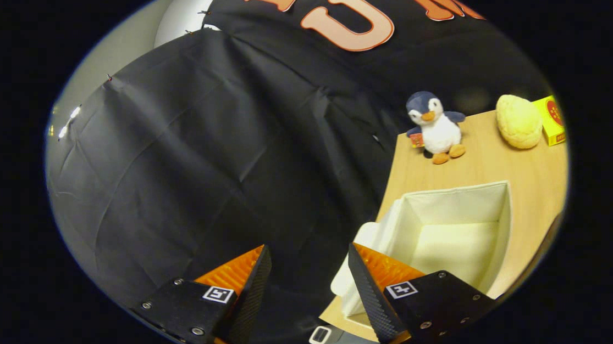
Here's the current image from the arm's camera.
Query: Estimate how far from the lens the cloth wall at (197, 150) is.
Result: 56.5 cm
Query: Of pixel (158, 164) and the plush penguin at (436, 128), which is a longer way from the camera?
Result: Pixel (158, 164)
Query: Guess how far pixel (451, 226) is from the lens.
Result: 27.9 cm
Query: So how far away from us is pixel (339, 218) in this picture?
Result: 85.3 cm
Query: What's the length of the vector from the cloth wall at (197, 150) to the plush penguin at (436, 128)?
Result: 76.7 cm
